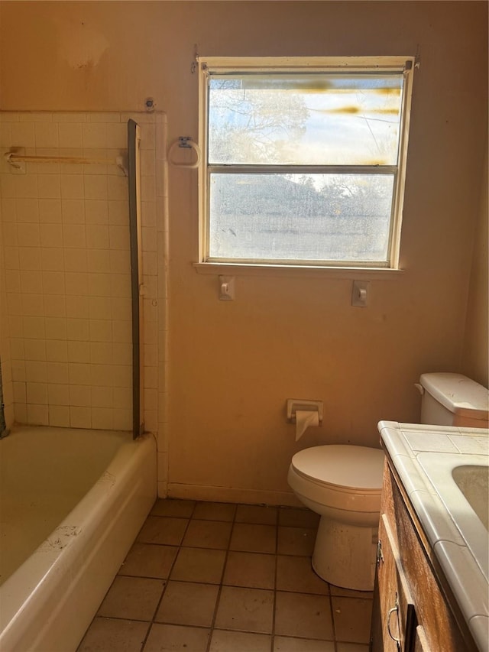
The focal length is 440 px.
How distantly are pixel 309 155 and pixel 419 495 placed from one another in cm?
157

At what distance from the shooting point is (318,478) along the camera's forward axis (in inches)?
65.8

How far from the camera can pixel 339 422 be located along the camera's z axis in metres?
2.12

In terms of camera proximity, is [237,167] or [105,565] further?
[237,167]

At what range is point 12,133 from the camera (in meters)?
2.03

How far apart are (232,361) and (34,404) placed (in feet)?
3.45

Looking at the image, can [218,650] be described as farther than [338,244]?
No

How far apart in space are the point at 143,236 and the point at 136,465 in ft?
3.39

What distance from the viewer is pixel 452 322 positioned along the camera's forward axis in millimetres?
1996

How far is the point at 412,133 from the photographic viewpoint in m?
1.88

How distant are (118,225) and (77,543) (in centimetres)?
133

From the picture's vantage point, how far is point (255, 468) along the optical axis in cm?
221

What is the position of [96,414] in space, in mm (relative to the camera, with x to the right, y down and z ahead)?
(-746, 447, 2238)

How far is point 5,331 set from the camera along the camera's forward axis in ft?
7.18

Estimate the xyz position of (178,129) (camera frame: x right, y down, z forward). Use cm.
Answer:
(-29, -87, 197)

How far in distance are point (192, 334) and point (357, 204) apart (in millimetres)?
978

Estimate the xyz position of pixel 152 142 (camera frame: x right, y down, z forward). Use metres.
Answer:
(-0.41, -0.82, 1.98)

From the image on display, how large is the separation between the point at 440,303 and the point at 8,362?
2.09m

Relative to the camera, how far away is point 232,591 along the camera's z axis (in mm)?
1707

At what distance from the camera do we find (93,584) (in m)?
1.54
